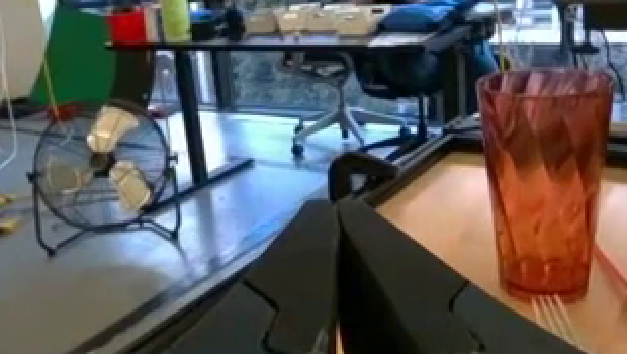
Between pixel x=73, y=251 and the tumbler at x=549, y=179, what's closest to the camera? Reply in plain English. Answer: Measured from the camera, the closer of pixel x=73, y=251 and the tumbler at x=549, y=179 is the tumbler at x=549, y=179.
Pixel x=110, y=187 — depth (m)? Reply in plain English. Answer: From the viewpoint of this photo, pixel x=110, y=187 is 2.62 m away.
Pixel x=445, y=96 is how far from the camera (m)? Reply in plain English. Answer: Pixel x=445, y=96 is at a depth of 2.48 m.
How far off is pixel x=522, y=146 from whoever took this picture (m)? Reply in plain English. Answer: The range from the camera to pixel x=522, y=146 is 0.46 m.
